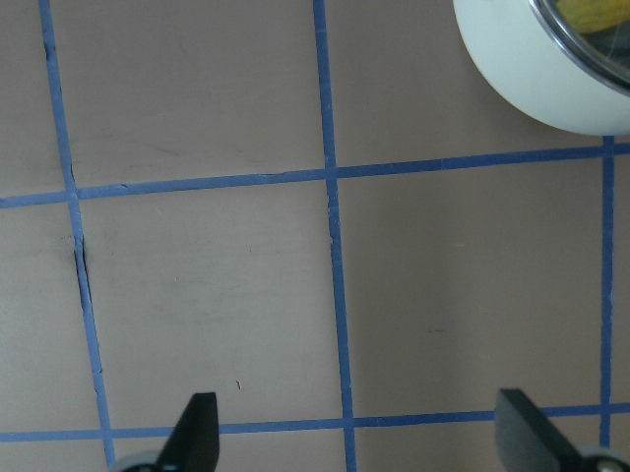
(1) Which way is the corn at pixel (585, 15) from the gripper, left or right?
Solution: right
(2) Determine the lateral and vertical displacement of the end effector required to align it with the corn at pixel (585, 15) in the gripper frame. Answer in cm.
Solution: 17.4 to the right / 19.6 up
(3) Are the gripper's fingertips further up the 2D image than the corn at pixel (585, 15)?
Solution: no
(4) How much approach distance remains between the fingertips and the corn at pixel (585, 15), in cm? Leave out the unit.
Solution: 17.6
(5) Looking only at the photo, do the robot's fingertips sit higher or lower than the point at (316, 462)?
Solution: higher
